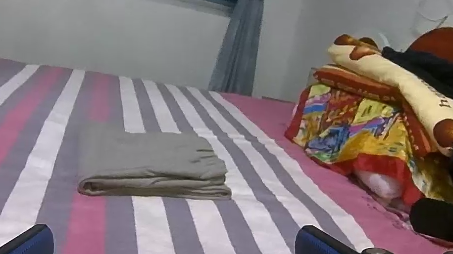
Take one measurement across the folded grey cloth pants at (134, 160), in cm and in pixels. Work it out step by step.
Physical size ≈ 29.4 cm
Endpoints: (79, 159), (224, 162)
Size in the image = √((224 - 79)² + (162 - 159)²) = 145 px
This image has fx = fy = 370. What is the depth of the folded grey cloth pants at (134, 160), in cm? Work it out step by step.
Depth = focal length × physical size / size in the image = 370 × 29.4 / 145 = 75.0 cm
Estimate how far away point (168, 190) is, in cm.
65.9
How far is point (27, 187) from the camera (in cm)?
57.9
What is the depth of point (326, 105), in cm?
116.5
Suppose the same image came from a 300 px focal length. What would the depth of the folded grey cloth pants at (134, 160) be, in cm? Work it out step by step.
Depth = focal length × physical size / size in the image = 300 × 29.4 / 145 = 60.8 cm
